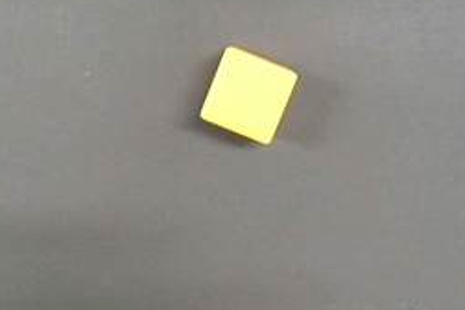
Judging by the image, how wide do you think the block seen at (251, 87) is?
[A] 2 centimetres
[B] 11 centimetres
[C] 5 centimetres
[C] 5 centimetres
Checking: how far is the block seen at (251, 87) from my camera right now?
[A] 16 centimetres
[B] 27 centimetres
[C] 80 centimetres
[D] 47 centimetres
[D] 47 centimetres
